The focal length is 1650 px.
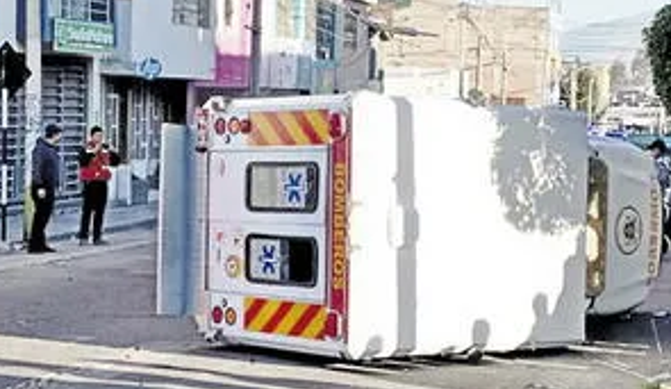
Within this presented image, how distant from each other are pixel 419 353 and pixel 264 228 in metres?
1.58

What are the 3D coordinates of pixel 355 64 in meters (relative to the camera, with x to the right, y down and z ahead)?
(0.77, -4.91, 62.68)

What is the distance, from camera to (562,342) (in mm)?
14188

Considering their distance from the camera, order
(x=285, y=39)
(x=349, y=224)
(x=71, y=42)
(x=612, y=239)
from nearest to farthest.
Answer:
(x=349, y=224), (x=612, y=239), (x=71, y=42), (x=285, y=39)

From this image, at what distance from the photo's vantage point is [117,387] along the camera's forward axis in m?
11.7

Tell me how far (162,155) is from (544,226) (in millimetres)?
3276

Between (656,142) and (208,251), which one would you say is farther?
(656,142)

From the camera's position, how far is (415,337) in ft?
42.6

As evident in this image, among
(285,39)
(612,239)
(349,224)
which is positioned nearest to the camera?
(349,224)

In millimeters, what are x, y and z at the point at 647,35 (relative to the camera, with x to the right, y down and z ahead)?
(8833, -4511, 47135)

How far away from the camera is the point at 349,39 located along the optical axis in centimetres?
6179

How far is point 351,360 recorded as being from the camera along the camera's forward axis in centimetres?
1299

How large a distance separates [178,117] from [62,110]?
8772 mm

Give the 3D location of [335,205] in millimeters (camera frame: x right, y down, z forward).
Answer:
(-1, 87, 12591)

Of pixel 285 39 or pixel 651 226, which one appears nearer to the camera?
pixel 651 226

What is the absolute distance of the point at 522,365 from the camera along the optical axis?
44.9 feet

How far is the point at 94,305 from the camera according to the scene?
17.1 meters

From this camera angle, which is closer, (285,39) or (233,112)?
(233,112)

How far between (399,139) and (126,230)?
17.5 meters

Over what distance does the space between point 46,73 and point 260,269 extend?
2169cm

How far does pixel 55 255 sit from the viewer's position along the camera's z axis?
23443mm

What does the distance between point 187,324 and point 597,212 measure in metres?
3.93

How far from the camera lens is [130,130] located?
39568mm
